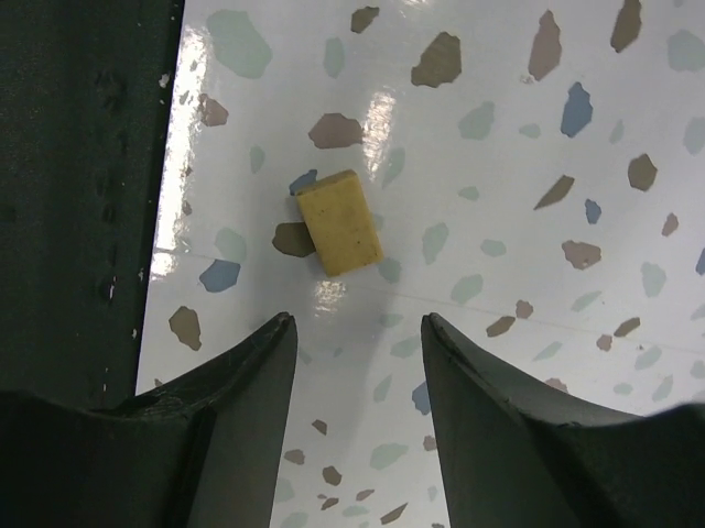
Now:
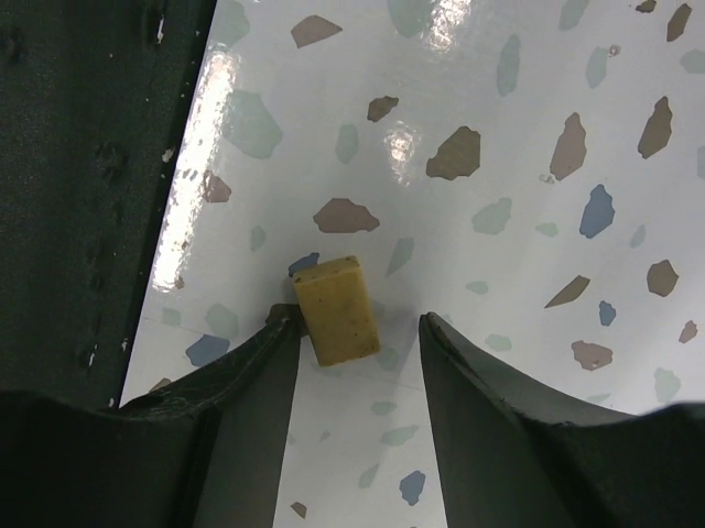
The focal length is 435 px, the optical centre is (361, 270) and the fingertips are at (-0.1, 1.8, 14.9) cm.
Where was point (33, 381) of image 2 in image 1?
[59, 316]
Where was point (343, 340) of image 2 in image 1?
[347, 249]
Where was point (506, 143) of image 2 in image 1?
[484, 46]
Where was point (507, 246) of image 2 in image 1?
[493, 150]
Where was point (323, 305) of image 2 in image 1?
[325, 215]
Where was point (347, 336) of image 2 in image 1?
[350, 244]
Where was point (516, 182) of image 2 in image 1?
[496, 85]
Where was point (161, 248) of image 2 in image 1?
[166, 175]
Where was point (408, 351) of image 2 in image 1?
[408, 260]
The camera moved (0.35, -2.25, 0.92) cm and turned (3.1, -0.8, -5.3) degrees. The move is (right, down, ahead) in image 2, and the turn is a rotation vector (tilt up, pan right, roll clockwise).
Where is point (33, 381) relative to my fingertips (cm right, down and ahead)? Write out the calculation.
Same point in image 1: (59, 316)
Lens distortion: small
Corrected for the turn = (59, 316) rotated by (-3.1, 0.8, 5.3) degrees = (62, 312)
Parallax in y = 312 - 381 = -69 px
Pixels from centre = 312 - 270 = 42 px
Depth = (focal length × move down - pixels from centre × move ahead) / parallax = (435 × (-2.25) - 42 × 0.92) / (-69) = (-978.75 - 38.64) / (-69) = -1017.39 / (-69) = 14.7 cm
Right of the camera = (x - centre x) × depth / focal length = (33 - 361) × 14.7 / 435 = -11.1 cm
Down from the camera = (y - centre y) × depth / focal length = (381 - 270) × 14.7 / 435 = 3.8 cm
From the fingertips = (right, down, depth) - fingertips = (-11.1, 3.8, 14.7) - (-0.1, 1.8, 14.9) = (-11.0, 2.0, -0.2) cm
Between the fingers? no
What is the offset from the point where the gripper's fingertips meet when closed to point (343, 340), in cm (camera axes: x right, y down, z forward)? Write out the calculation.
Same point in image 1: (347, 249)
Lens distortion: small
Corrected for the turn = (347, 249) rotated by (-3.1, 0.8, 5.3) degrees = (354, 272)
Parallax in y = 272 - 340 = -68 px
Pixels from centre = 272 - 270 = 2 px
Depth = (focal length × move down - pixels from centre × move ahead) / parallax = (435 × (-2.25) - 2 × 0.92) / (-68) = (-978.75 - 1.84) / (-68) = -980.59 / (-68) = 14.4 cm
Right of the camera = (x - centre x) × depth / focal length = (343 - 361) × 14.4 / 435 = -0.6 cm
Down from the camera = (y - centre y) × depth / focal length = (340 - 270) × 14.4 / 435 = 2.3 cm
From the fingertips = (right, down, depth) - fingertips = (-0.6, 2.3, 14.4) - (-0.1, 1.8, 14.9) = (-0.5, 0.5, -0.5) cm
Between the fingers? yes
